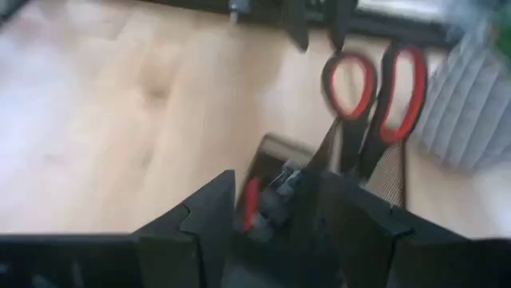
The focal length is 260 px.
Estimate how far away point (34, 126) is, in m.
0.260
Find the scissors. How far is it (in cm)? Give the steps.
Location: (362, 151)
Endpoints: (327, 103), (417, 117)
Apparent size = √((417 − 327)² + (117 − 103)²) = 91 px
Real size ≈ 6.4 cm
Depth = focal length × real size ÷ apparent size = 260 × 6.4 ÷ 91 = 18.3 cm
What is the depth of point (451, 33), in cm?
47.5
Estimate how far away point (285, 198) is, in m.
0.219
